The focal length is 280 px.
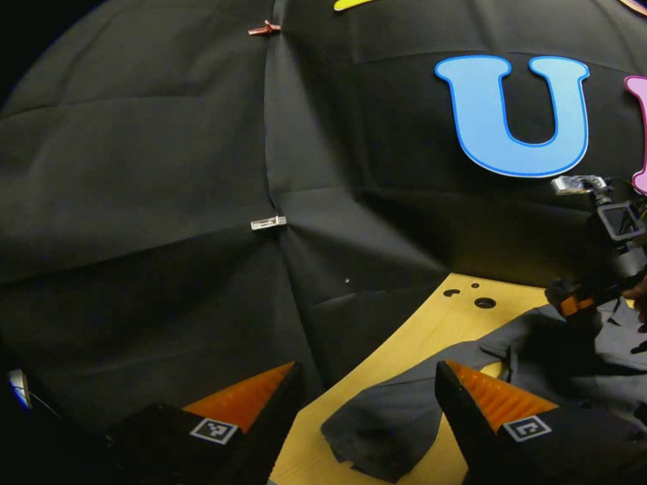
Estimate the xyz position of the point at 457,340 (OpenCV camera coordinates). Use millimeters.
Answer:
(253, 220, 446)

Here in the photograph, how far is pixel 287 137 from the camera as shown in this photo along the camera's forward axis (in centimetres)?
65.7

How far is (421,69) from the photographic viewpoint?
453 millimetres

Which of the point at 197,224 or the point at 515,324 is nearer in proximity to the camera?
the point at 515,324

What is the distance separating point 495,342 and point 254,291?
57.5cm

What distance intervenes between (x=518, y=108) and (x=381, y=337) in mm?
806

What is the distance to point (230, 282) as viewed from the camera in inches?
24.97

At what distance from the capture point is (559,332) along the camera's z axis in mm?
352

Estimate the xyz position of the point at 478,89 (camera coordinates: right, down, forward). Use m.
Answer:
(0.298, -0.364, 0.401)

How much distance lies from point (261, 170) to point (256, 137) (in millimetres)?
97

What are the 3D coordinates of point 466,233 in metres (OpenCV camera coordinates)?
(0.360, -0.027, 0.616)

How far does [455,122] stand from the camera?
0.472 meters

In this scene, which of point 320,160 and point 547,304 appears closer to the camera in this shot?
point 547,304

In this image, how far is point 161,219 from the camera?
19.98 inches

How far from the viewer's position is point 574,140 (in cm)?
31.4

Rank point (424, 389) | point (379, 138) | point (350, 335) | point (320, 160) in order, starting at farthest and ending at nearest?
point (350, 335), point (320, 160), point (379, 138), point (424, 389)

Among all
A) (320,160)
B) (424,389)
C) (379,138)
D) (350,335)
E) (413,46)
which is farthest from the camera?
(350,335)

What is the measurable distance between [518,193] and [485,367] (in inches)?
16.24

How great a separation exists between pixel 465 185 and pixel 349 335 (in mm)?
593

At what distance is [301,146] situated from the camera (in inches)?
26.48

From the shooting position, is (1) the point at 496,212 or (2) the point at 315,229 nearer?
(1) the point at 496,212

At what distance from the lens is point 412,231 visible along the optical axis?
0.719 m

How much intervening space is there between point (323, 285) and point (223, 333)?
0.319 metres
